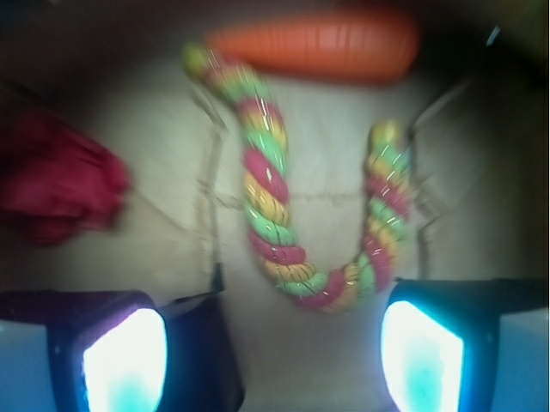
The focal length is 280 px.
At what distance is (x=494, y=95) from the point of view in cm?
13.7

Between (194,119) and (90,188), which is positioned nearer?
(90,188)

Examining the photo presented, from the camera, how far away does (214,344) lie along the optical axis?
13.1 centimetres

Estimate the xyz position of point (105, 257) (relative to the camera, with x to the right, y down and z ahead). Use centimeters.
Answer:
(-7.4, 2.2, 13.2)

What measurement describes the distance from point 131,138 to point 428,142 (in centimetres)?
14.5

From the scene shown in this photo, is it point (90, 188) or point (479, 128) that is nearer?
point (90, 188)

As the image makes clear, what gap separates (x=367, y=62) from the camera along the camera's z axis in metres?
0.12

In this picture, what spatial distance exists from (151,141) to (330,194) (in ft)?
0.29

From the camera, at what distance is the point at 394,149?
5.04 inches

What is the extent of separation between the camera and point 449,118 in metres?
0.14

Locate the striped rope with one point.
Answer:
[284,240]

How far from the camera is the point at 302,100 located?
13.8cm

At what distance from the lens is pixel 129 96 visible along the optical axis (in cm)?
13.4

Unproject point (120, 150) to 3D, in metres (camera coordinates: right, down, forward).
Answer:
(-0.067, -0.029, 0.133)

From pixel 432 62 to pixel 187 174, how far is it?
0.14 m

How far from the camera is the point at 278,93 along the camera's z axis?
0.450 feet

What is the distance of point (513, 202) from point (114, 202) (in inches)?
7.61
